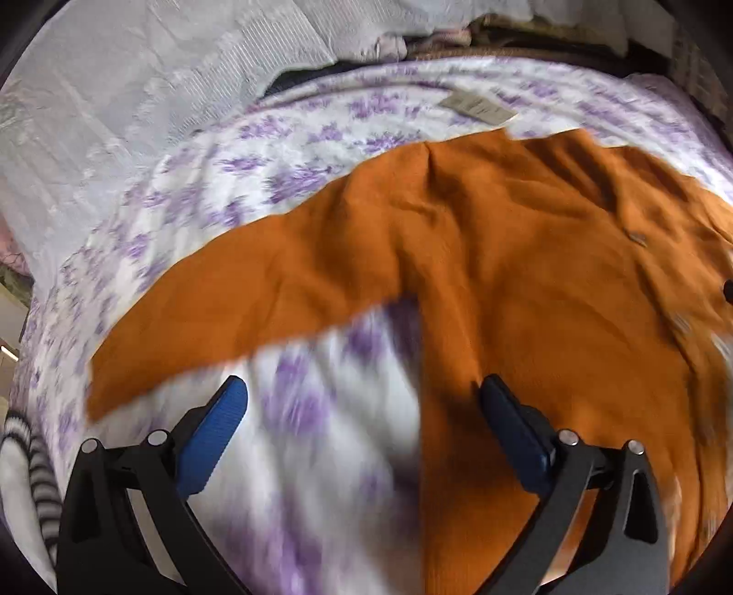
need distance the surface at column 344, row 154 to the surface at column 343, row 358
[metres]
0.206
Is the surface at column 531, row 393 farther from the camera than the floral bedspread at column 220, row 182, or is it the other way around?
floral bedspread at column 220, row 182
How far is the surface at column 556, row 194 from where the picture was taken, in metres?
0.150
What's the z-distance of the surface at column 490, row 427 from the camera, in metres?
0.091
